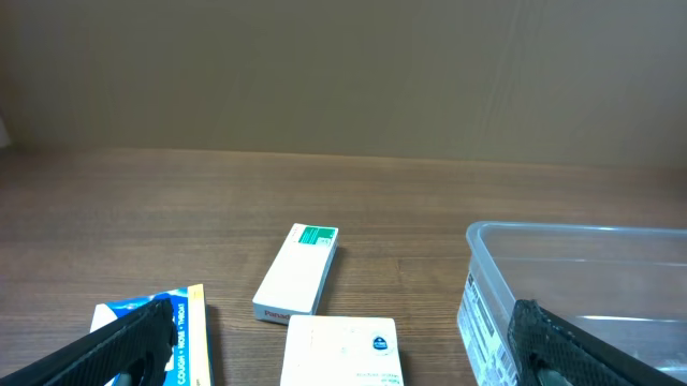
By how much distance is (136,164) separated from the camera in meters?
0.549

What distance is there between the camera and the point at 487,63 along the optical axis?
1.800 feet

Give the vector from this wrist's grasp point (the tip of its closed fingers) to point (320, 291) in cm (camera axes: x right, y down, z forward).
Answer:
(-2.0, 5.4, 21.8)

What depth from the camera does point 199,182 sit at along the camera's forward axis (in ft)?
1.676

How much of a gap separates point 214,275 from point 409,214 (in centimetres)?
25.3

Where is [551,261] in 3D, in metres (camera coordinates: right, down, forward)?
(0.172, 0.056, 0.287)

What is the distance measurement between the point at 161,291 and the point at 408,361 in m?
0.232

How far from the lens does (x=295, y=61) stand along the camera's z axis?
0.542 metres

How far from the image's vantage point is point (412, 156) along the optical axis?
2.058ft

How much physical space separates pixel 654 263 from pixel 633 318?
0.233ft

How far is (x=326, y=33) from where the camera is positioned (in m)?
0.522

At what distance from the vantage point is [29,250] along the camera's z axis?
1.197ft

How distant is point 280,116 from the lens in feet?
1.921

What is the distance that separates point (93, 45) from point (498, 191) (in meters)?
0.659

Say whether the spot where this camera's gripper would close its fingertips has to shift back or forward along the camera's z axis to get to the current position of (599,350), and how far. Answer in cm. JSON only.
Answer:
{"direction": "back", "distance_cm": 2.9}

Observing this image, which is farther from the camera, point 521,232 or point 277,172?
point 277,172

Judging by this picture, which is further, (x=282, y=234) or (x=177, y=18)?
(x=177, y=18)

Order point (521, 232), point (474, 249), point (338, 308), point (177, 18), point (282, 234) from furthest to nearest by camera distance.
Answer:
point (177, 18) > point (282, 234) > point (338, 308) > point (521, 232) > point (474, 249)

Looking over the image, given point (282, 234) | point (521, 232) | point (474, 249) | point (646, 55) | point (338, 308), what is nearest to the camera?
point (474, 249)

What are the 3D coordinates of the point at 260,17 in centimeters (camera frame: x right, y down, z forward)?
(-12.3, -26.0, 51.0)

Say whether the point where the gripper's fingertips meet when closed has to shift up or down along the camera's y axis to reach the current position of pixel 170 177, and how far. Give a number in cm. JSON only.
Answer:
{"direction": "up", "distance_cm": 5.9}

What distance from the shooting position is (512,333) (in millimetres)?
94

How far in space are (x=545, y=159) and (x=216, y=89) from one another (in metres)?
0.591

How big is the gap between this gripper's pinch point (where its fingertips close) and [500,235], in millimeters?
212

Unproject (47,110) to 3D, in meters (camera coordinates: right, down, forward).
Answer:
(-0.492, -0.138, 0.572)

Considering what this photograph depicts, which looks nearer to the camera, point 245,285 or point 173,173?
point 245,285

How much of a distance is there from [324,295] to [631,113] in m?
0.624
